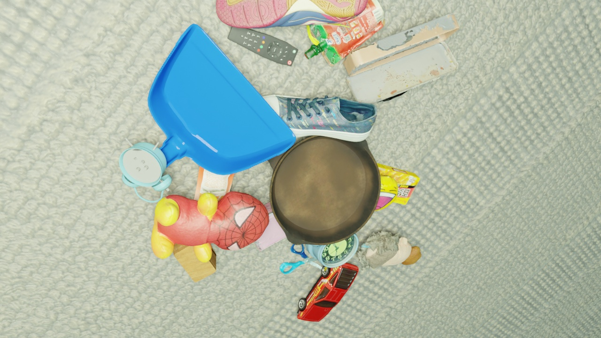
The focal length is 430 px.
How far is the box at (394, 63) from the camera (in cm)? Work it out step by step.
Edge pixels: (347, 77), (457, 30)
Real span ≈ 22.2 cm
Span in pixels = √((457 - 347)² + (77 - 30)²) = 120 px
Depth = focal length · real span / span in pixels = 430 · 22.2 / 120 = 79.5 cm
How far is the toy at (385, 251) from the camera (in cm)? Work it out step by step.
Edge pixels: (356, 254), (419, 248)
Real span ≈ 15.4 cm
Span in pixels = √((419 - 356)² + (254 - 248)²) = 63 px
Depth = focal length · real span / span in pixels = 430 · 15.4 / 63 = 105.1 cm
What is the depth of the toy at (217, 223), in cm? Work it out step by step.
Edge pixels: (152, 228), (268, 223)
Real span ≈ 21.3 cm
Span in pixels = √((268 - 152)² + (228 - 223)²) = 116 px
Depth = focal length · real span / span in pixels = 430 · 21.3 / 116 = 79.0 cm
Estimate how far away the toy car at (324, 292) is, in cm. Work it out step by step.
Edge pixels: (348, 263), (305, 320)
Real span ≈ 17.6 cm
Span in pixels = √((348 - 305)² + (320 - 263)²) = 71 px
Depth = focal length · real span / span in pixels = 430 · 17.6 / 71 = 106.6 cm
